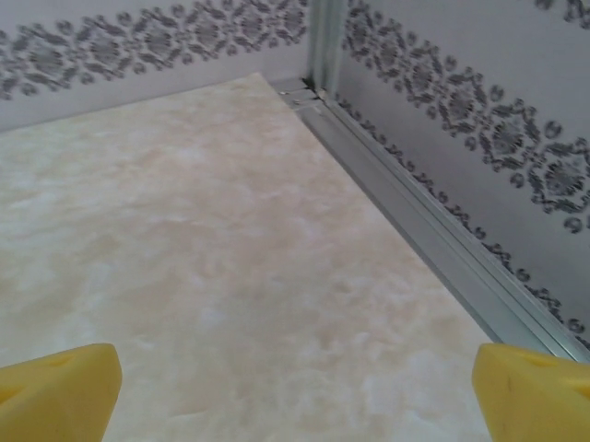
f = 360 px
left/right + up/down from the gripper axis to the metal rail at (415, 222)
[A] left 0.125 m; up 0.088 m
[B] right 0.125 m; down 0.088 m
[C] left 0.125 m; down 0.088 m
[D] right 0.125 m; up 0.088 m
B
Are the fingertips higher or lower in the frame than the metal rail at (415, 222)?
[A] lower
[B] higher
A
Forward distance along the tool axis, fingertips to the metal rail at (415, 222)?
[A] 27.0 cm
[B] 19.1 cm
A
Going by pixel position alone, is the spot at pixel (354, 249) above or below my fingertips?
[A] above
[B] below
A
